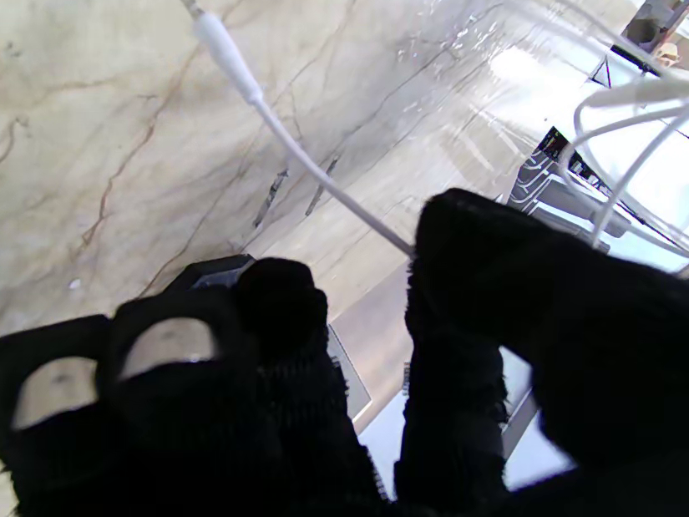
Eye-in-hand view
d_depth(the surface at (571, 220), the surface at (243, 60)): 1003 millimeters.
distance from camera to the surface at (447, 76): 345 millimeters.
camera range to the surface at (473, 82): 401 millimeters.
